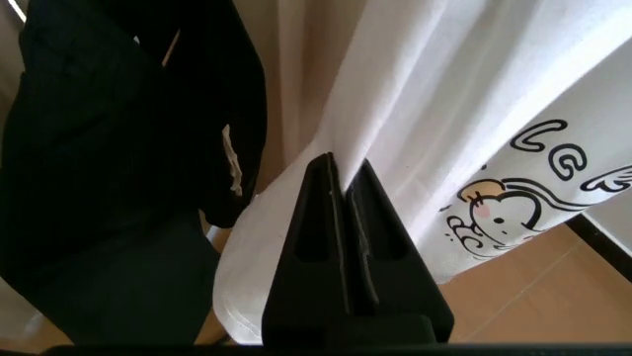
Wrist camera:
Input: I'd like to know the distance between the spot at (562, 267) and the spot at (567, 235). Give it in cm. A rough figure will do.
Output: approx. 16 cm
Input: How far away from the viewer does the spot at (555, 319) sit? Give it in cm. A rough figure will do.
Output: approx. 115 cm
Input: what is distance of the spot at (562, 267) to the camera
Give it in cm. A rough figure will do.
Output: approx. 126 cm
Input: how far away is the spot at (283, 94) from the camera in this shot
Give it in cm. A rough figure will do.
Output: approx. 91 cm
Input: Estimate depth: the spot at (622, 319). Give it in cm. A rough figure will do.
Output: approx. 115 cm
